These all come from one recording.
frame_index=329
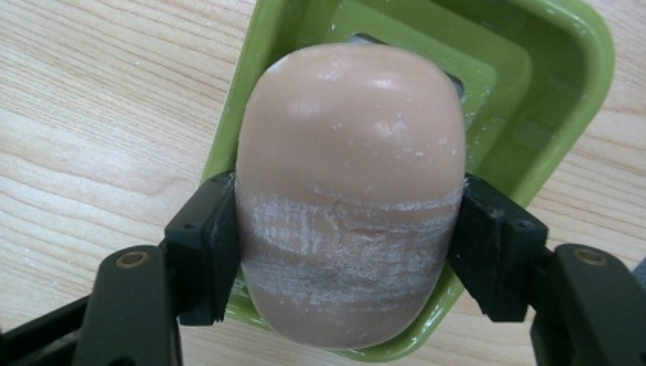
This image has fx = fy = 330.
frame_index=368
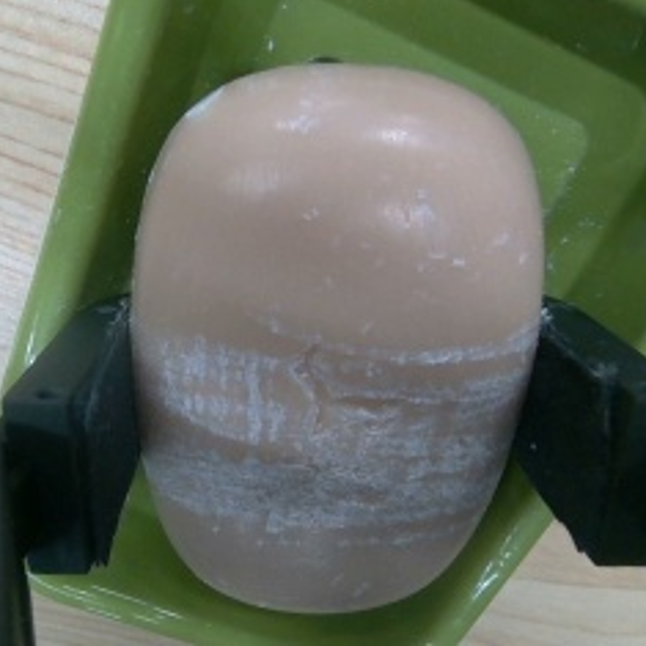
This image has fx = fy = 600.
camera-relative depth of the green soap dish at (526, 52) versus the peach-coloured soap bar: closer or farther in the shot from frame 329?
Farther
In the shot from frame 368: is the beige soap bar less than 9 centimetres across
Yes
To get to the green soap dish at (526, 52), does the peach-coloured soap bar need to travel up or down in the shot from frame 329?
Up
